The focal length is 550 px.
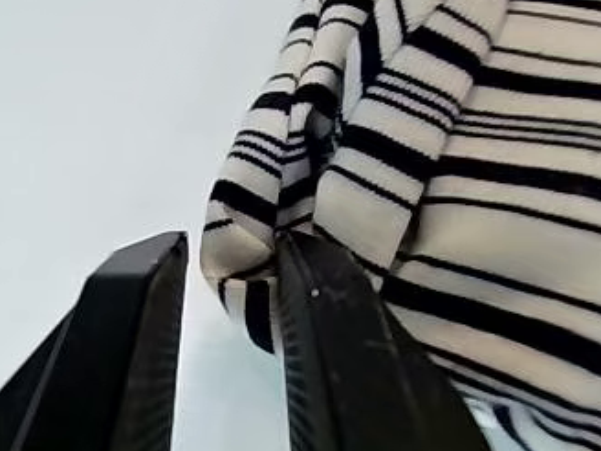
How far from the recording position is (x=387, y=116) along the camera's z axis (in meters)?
0.104

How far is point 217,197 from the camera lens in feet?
0.334

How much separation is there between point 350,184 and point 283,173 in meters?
0.013

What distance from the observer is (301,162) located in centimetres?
10.5

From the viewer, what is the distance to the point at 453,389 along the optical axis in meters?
0.064

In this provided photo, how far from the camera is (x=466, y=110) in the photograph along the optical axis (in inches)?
4.68

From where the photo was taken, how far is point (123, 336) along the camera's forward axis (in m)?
0.064

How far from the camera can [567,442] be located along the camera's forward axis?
0.299ft

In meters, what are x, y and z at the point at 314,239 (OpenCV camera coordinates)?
(0.002, 0.002, 0.085)

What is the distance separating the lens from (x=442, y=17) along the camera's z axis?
0.383 feet

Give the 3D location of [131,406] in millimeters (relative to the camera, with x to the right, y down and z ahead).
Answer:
(-19, 20, 60)

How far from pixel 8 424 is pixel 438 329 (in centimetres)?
7.1

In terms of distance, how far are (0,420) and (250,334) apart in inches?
1.78

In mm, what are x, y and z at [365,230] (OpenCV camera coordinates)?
(12, 1, 102)

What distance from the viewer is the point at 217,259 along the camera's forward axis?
0.099 meters
